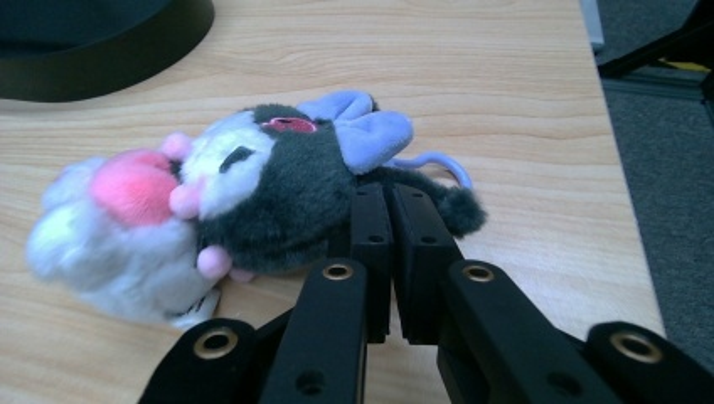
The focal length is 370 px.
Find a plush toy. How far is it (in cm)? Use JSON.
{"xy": [201, 209], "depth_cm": 10.8}
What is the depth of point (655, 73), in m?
1.059
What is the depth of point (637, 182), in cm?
86.3
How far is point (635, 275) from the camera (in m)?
0.130
